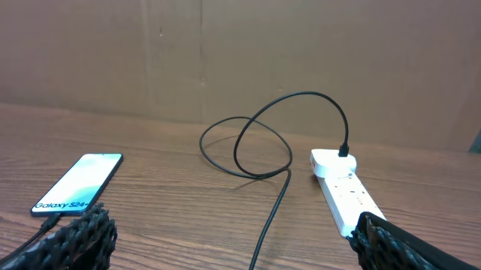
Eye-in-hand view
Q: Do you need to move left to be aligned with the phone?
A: Yes.
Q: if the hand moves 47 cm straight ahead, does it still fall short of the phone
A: No.
